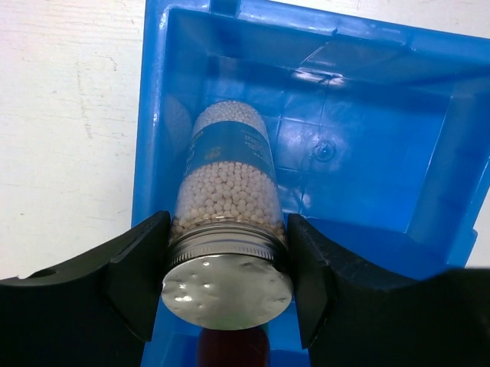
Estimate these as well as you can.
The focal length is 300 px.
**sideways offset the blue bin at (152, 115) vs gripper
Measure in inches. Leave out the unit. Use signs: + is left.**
1.6

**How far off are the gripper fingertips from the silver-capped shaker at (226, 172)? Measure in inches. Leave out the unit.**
1.0

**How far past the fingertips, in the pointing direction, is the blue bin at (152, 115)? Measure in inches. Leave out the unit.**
1.9

